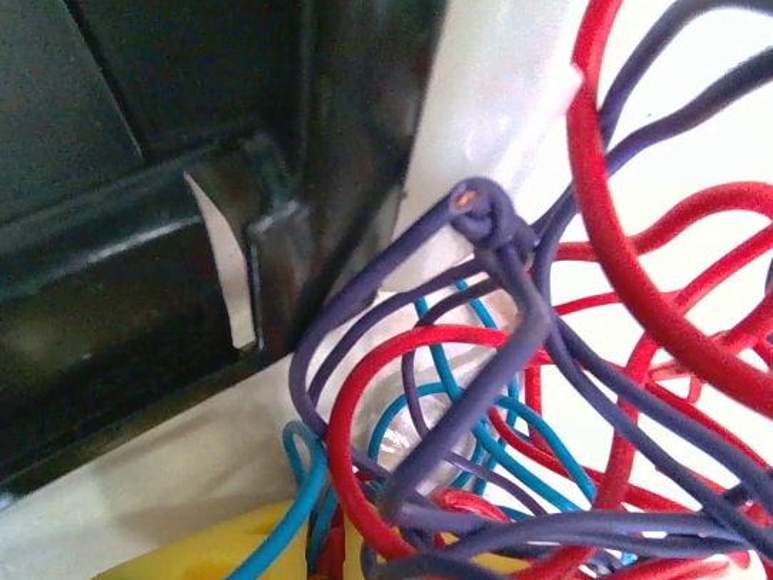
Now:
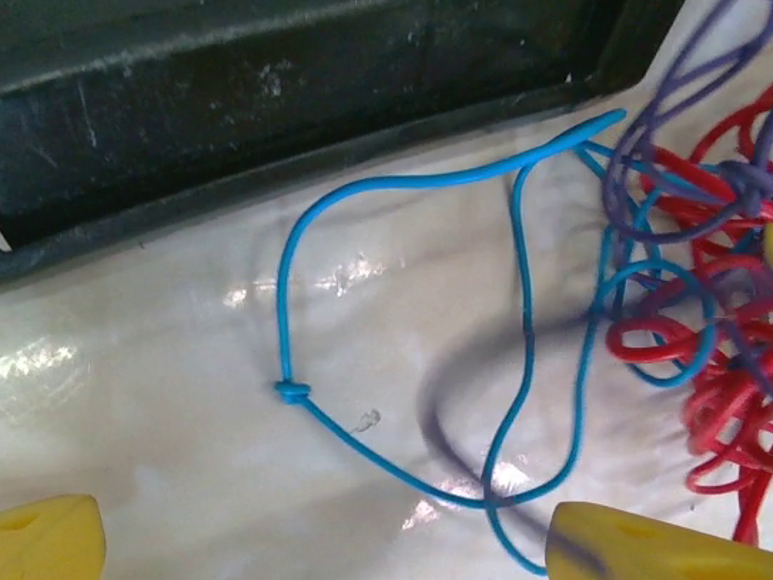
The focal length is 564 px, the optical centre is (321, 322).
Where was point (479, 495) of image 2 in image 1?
out of view
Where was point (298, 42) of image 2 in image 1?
moved
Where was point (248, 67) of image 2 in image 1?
moved
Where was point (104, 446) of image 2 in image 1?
out of view
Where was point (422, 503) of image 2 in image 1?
out of view
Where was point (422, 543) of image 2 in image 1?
out of view
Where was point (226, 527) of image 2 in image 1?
out of view
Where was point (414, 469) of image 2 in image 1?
out of view
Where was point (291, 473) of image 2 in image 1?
out of view
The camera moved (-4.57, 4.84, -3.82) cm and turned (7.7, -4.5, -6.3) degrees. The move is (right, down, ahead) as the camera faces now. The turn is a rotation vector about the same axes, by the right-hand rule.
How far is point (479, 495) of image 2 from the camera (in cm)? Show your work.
Match in image 1: out of view, so can't triangulate
Depth by eye ≈ 12.4 cm
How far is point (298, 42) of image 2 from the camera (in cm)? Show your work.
Match in image 1: it moved, so can't triangulate
Depth by eye ≈ 6.8 cm
